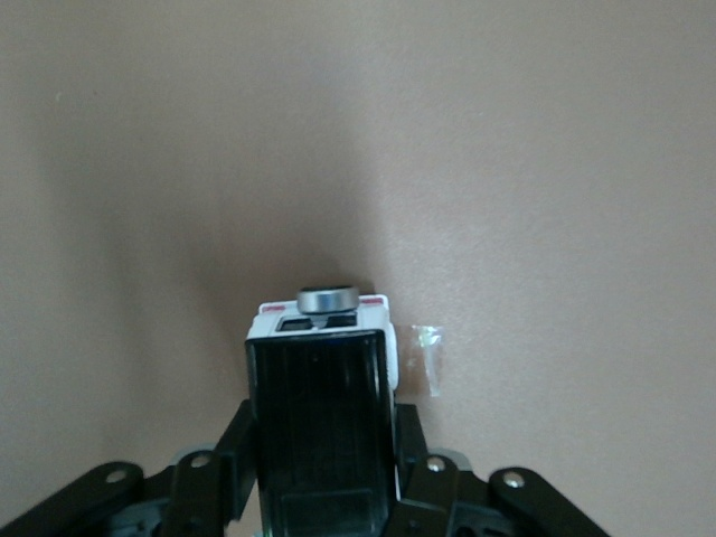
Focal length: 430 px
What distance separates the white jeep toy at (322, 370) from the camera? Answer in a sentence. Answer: The distance between the lens and the white jeep toy at (322, 370) is 0.132 m.
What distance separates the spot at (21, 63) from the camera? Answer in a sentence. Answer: The distance between the lens and the spot at (21, 63) is 0.176 m.
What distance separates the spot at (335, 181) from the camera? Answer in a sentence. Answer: The distance between the lens and the spot at (335, 181) is 0.182 m.
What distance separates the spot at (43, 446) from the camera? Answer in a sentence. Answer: The distance between the lens and the spot at (43, 446) is 0.182 m.
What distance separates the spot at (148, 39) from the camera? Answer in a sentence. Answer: The distance between the lens and the spot at (148, 39) is 0.177 m.
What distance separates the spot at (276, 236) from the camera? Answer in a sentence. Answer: The distance between the lens and the spot at (276, 236) is 0.182 m.
